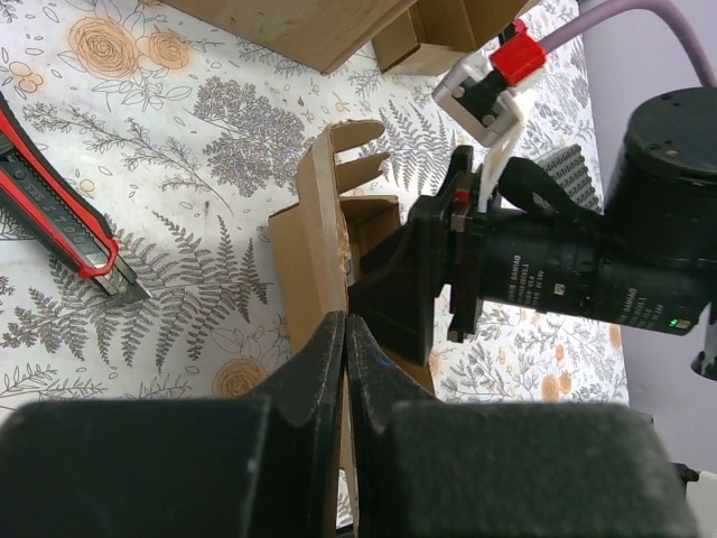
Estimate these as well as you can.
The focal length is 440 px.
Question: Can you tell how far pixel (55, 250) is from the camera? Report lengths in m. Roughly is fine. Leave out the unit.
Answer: 0.23

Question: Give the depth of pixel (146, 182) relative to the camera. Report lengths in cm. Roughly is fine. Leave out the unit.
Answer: 28

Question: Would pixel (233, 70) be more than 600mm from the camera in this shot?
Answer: No

